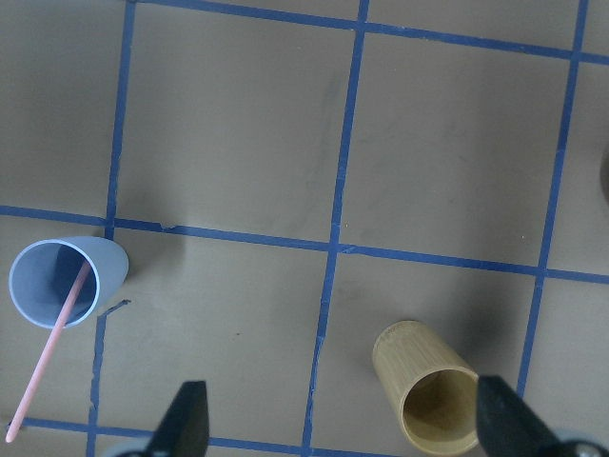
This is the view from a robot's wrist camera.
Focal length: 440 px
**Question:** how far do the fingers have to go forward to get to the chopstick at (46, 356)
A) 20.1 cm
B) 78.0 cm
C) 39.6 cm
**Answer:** A)

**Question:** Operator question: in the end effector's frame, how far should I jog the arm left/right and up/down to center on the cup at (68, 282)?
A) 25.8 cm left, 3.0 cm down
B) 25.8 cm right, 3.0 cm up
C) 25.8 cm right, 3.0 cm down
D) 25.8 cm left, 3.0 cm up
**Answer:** A)

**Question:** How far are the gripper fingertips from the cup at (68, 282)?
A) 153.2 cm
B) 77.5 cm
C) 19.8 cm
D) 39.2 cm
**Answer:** D)

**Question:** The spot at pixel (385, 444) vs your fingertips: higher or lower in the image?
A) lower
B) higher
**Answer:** A)

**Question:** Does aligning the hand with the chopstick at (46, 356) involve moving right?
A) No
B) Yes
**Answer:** A)

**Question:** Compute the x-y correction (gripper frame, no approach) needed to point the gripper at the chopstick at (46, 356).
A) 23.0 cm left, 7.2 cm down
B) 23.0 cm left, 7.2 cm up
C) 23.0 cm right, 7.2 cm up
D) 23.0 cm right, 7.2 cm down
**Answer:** A)

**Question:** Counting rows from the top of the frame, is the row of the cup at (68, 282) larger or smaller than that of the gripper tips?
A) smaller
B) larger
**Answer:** A)

